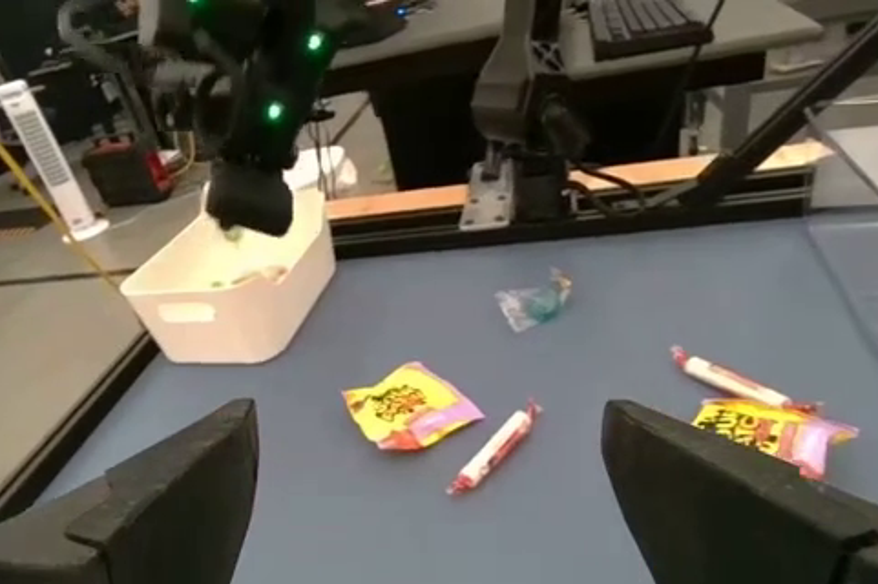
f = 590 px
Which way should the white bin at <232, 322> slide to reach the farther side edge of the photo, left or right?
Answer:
right
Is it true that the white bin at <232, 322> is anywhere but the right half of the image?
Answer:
yes
